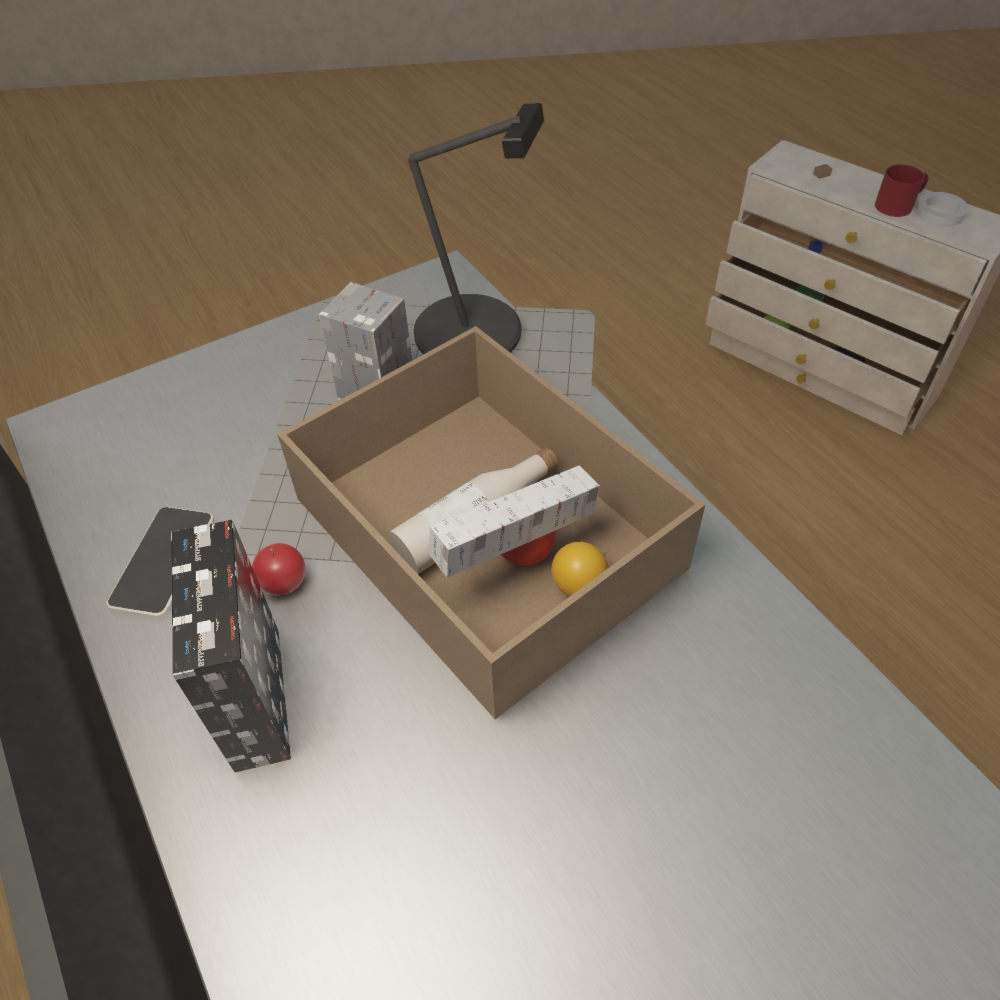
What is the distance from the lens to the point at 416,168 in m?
1.140

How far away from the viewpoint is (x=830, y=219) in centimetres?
221.6

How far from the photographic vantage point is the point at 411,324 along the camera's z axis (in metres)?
1.354

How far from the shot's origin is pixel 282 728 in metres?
0.899

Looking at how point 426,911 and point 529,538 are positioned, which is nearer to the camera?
point 426,911

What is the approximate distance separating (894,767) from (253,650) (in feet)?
2.116

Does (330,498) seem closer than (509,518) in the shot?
No

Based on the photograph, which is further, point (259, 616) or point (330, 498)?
point (330, 498)

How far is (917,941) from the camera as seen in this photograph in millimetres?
791

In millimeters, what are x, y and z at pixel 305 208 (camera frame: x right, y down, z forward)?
(-710, -1064, 3230)

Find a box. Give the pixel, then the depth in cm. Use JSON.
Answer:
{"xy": [227, 646], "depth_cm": 76.4}

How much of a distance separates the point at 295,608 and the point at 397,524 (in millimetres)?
162

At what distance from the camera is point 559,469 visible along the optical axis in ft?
3.785

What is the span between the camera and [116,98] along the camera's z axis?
12.509ft

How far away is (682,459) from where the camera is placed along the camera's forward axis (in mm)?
2399

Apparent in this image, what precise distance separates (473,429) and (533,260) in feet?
6.338

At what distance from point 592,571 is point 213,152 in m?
3.164

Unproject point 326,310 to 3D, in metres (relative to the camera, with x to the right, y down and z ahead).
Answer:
(-0.212, -0.231, 1.079)

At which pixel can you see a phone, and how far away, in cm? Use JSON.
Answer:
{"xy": [153, 565], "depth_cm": 106.7}
